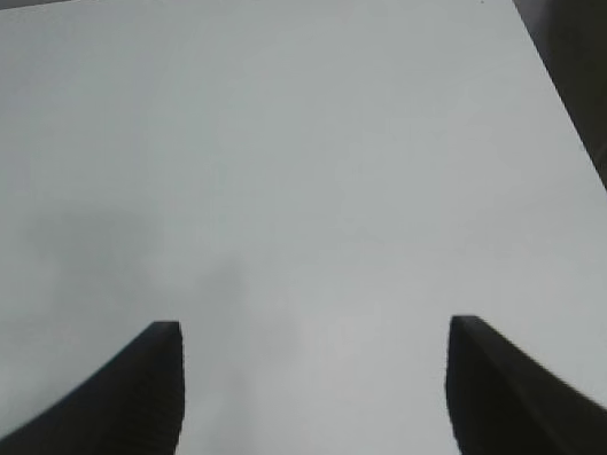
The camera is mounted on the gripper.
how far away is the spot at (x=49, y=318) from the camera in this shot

That's 41.3 centimeters.

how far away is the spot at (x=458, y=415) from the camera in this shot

That's 11.3 centimeters.

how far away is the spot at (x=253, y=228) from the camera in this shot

That's 44.9 centimeters.

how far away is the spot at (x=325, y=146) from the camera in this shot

That's 49.5 centimeters.

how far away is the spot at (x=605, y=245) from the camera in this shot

That's 43.0 centimeters.

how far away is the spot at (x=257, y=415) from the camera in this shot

That's 37.1 centimeters.

